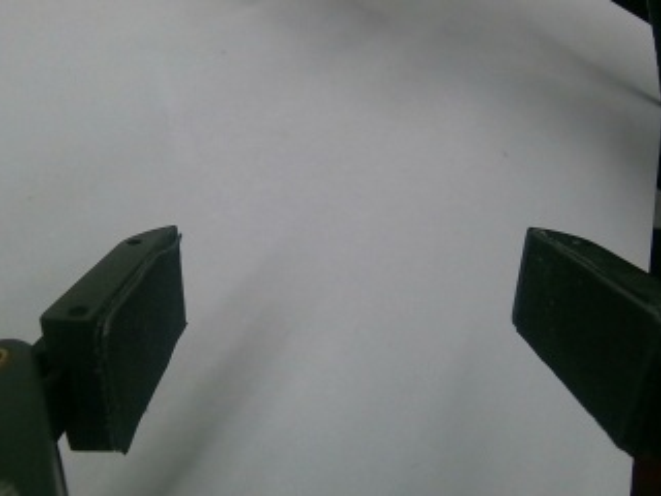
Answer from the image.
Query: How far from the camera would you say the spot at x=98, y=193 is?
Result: ~0.170 metres.
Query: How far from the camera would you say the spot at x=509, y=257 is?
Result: ~0.229 metres.
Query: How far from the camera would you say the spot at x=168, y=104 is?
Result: ~0.207 metres.
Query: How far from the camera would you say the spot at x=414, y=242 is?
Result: ~0.213 metres.
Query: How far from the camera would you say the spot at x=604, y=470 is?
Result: ~0.182 metres.
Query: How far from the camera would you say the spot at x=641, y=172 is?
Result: ~0.316 metres.
